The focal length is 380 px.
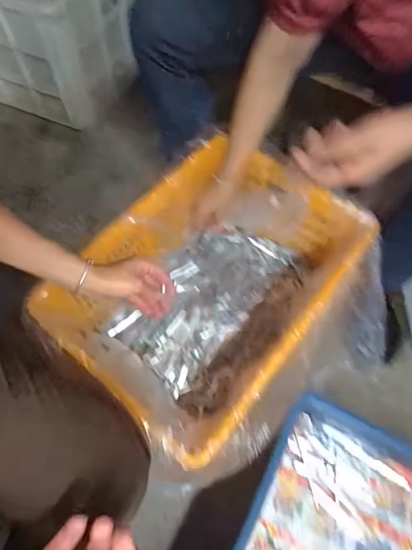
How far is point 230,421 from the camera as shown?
0.49 meters

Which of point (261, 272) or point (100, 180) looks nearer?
point (261, 272)

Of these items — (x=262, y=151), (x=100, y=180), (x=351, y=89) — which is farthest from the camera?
(x=100, y=180)

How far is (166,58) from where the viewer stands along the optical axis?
65.2 cm

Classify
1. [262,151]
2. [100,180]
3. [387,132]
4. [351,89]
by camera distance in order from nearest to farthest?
[387,132], [262,151], [351,89], [100,180]

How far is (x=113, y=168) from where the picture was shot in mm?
1045

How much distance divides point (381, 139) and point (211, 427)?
0.39m

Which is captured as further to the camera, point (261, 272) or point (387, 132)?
point (261, 272)

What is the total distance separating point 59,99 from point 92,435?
3.161 feet

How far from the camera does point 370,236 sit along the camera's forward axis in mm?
619

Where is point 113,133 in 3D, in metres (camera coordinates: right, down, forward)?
(-0.258, -0.391, 1.044)

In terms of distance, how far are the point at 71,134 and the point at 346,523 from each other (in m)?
1.09

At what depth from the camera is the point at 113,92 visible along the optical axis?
99.4 cm

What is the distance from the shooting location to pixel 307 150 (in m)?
0.42

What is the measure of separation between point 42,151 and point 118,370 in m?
0.72

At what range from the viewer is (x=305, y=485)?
0.55 m

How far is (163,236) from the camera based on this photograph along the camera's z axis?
2.294 ft

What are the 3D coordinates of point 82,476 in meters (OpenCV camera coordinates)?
(-0.104, 0.169, 0.313)

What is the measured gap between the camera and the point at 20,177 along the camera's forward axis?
3.461ft

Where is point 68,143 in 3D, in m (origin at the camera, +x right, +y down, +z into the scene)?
(-0.393, -0.374, 1.067)

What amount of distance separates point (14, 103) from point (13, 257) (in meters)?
0.90

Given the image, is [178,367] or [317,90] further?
[317,90]

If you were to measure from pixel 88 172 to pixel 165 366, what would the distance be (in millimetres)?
630
